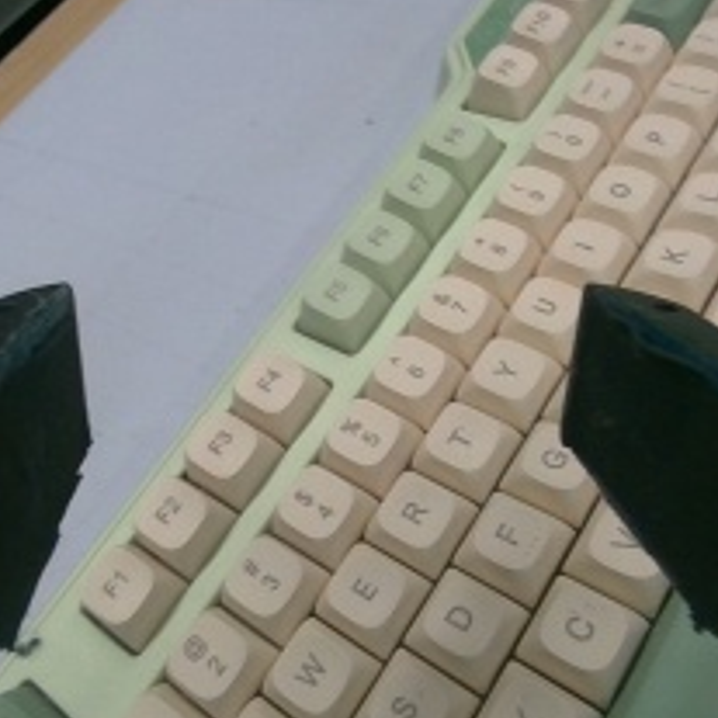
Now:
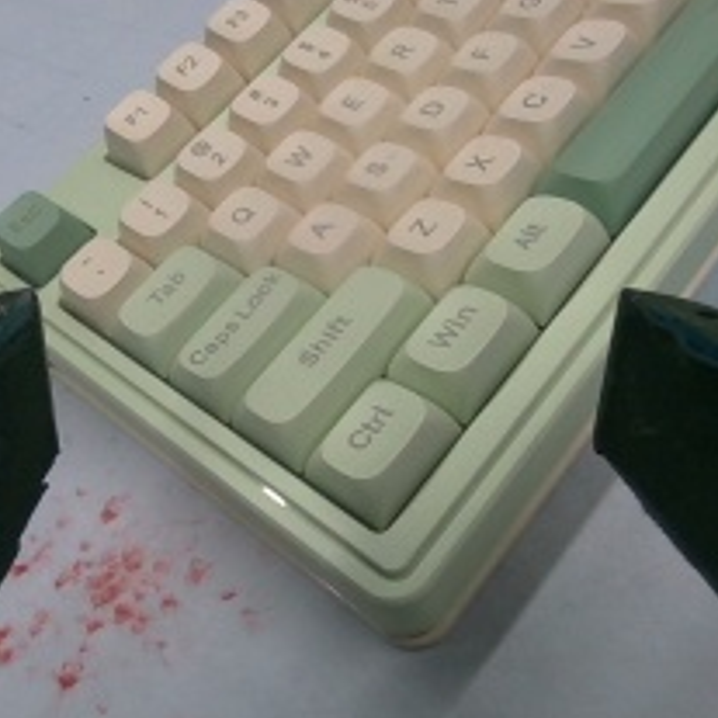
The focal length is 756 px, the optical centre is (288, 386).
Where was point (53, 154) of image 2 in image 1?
hidden
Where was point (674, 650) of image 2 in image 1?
out of view
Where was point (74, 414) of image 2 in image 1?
out of view
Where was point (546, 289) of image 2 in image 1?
out of view
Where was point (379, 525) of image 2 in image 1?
out of view
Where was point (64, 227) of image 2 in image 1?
out of view
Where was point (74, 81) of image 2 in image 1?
hidden
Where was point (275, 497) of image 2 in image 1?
out of view
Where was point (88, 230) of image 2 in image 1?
out of view
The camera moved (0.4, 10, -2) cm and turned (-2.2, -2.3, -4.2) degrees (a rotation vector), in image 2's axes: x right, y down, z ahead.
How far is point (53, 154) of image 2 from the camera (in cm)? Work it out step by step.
Same point in image 1: hidden, so can't triangulate
Depth by eye ≈ 26.3 cm
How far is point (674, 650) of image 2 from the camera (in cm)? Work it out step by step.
Same point in image 1: out of view, so can't triangulate
Depth by eye ≈ 11.8 cm
